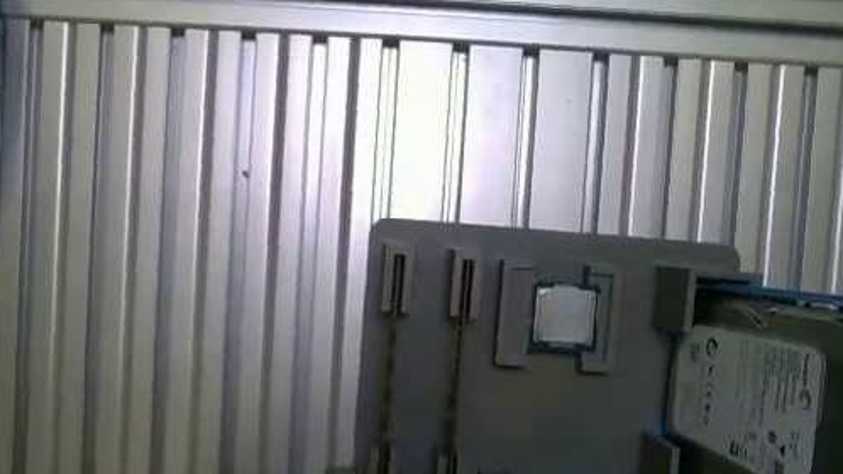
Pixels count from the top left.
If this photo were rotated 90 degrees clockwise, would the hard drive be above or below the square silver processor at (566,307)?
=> below
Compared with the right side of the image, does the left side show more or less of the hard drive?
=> less
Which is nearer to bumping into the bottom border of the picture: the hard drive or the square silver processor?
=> the hard drive
